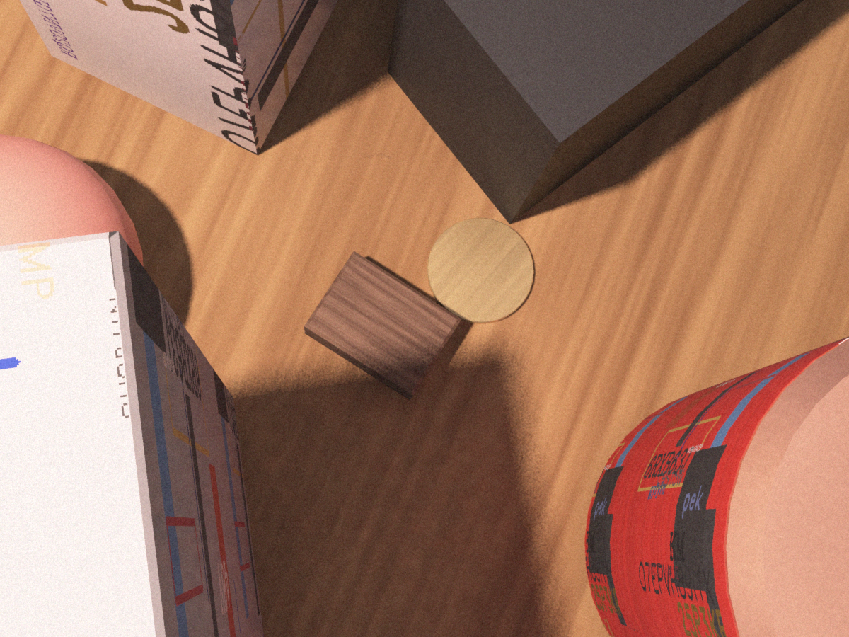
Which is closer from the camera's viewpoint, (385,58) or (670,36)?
(670,36)

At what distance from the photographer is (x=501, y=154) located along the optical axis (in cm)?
27.0

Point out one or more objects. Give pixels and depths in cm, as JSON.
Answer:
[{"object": "block", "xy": [381, 325], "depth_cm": 28.1}]

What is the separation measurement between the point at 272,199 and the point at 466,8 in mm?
78

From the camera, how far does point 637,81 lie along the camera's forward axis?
23.9cm

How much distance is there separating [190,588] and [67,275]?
0.141 ft

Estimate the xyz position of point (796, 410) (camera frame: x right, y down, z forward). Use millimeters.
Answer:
(55, 13, 186)

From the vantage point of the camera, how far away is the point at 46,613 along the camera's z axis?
11.8 cm

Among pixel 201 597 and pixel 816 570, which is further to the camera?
pixel 816 570

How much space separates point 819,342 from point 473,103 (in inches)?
4.11

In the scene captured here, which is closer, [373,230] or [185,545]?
[185,545]

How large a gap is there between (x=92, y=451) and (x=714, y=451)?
0.376 ft

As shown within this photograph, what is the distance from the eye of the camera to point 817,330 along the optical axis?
30.1cm

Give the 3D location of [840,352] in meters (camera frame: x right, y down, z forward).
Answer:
(0.062, 0.005, 0.190)

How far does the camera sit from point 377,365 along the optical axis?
0.916ft

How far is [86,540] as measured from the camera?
0.120 meters

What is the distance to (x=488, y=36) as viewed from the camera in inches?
9.39

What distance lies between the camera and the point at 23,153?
0.807ft
